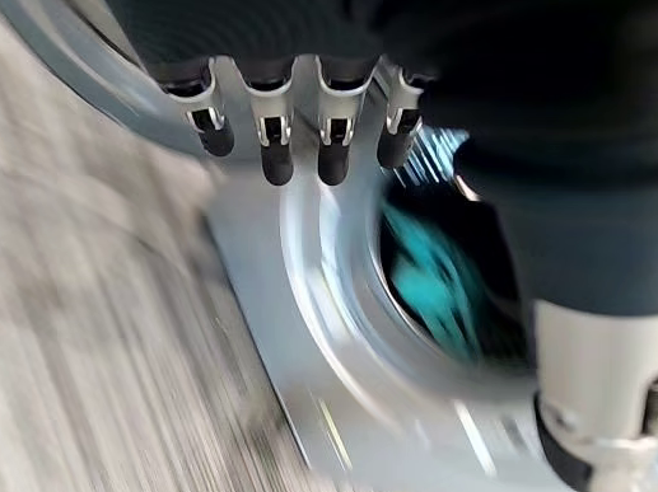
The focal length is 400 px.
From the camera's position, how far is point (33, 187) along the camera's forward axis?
22.32 inches

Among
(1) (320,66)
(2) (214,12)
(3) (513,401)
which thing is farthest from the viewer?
(3) (513,401)

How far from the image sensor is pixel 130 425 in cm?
55.0

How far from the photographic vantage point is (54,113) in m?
0.617

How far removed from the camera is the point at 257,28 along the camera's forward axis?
7.1 cm

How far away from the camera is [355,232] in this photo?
1.756 ft

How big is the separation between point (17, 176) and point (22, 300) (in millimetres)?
184

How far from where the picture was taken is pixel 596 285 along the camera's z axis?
141 mm

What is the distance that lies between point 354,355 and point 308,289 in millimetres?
111

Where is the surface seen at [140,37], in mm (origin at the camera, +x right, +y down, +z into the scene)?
(-34, -38, 72)

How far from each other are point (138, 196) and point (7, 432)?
14.94 inches

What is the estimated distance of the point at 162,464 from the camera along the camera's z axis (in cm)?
55.9

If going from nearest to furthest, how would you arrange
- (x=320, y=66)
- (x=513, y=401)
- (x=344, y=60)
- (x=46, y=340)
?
1. (x=344, y=60)
2. (x=320, y=66)
3. (x=513, y=401)
4. (x=46, y=340)

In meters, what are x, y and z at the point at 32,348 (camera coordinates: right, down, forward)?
(-0.394, 0.137, 0.506)

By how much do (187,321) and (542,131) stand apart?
65.6cm

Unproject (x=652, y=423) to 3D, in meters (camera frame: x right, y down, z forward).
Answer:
(0.165, 0.091, 0.206)

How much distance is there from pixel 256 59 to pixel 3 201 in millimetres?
635

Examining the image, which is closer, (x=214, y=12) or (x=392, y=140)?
(x=214, y=12)

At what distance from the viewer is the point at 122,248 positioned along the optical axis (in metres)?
0.618

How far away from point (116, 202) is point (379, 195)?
42.9 centimetres

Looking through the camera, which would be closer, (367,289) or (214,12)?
(214,12)

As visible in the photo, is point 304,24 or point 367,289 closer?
point 304,24

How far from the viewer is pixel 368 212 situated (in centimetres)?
52.6
